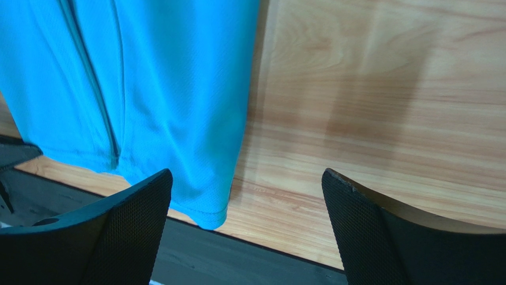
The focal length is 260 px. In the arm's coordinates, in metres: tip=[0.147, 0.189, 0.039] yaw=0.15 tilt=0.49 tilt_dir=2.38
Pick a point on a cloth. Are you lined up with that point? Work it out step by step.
Cloth: at (125, 71)
Going straight down, the gripper lands at: (262, 146)
Offset right in the picture ~ -0.097 m
Offset up in the picture ~ 0.046 m
Picture right, in the arm's axes = (cos(yaw), sin(yaw)) = (cos(0.15), sin(0.15)) = (0.989, 0.149)
Picture up, in the arm's axes = (-sin(yaw), cos(yaw)) = (-0.149, 0.989)
Move = offset right * picture right + offset up * picture up = -0.097 * (0.989, 0.149) + 0.046 * (-0.149, 0.989) = (-0.103, 0.031) m
Target = tip + move = (0.147, 0.189) + (-0.103, 0.031) = (0.044, 0.220) m
Length of the move = sqrt((-0.103)**2 + 0.031**2) = 0.108 m
Lined up (within 0.02 m)? 0.108 >= 0.02, so no
